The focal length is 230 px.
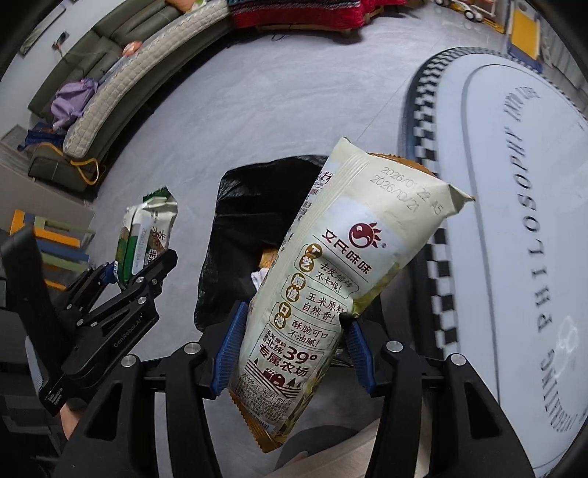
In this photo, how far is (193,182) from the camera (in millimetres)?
766

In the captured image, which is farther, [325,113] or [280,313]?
[325,113]

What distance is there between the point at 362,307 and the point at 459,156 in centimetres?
16.7

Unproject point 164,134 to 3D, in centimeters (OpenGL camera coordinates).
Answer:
(-67.8, 59.4, -93.3)

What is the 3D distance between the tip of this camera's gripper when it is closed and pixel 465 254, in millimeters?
130

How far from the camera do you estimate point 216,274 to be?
0.432m

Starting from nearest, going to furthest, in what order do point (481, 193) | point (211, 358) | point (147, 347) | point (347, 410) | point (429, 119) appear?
point (211, 358) → point (481, 193) → point (429, 119) → point (347, 410) → point (147, 347)

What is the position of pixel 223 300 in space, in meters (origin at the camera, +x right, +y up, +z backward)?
(-0.146, -0.110, -0.445)

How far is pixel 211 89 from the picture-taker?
933 millimetres

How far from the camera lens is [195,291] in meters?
0.661

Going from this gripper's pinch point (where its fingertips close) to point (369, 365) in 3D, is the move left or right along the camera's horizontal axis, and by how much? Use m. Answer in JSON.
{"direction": "right", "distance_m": 0.026}

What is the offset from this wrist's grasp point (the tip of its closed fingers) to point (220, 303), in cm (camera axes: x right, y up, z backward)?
(-15.0, -7.7, -30.7)

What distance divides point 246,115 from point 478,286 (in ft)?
3.077

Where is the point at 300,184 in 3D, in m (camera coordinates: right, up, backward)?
(0.013, 0.120, -0.416)

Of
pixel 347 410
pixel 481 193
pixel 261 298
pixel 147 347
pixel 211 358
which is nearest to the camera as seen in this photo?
pixel 211 358

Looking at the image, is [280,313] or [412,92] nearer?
[280,313]

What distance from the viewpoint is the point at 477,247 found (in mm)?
129

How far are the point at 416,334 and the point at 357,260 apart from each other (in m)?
0.095

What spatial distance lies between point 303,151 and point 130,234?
0.629 meters

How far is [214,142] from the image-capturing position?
795 millimetres

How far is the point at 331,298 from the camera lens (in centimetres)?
8.8

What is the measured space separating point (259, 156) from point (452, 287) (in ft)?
2.333

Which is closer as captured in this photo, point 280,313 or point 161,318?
point 280,313

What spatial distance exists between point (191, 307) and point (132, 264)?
0.564m

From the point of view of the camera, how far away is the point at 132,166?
0.950 m

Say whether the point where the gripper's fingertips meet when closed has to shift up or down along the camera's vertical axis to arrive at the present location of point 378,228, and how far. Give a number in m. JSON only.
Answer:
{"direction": "up", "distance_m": 0.044}

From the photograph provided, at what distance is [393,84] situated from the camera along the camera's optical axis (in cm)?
66.8
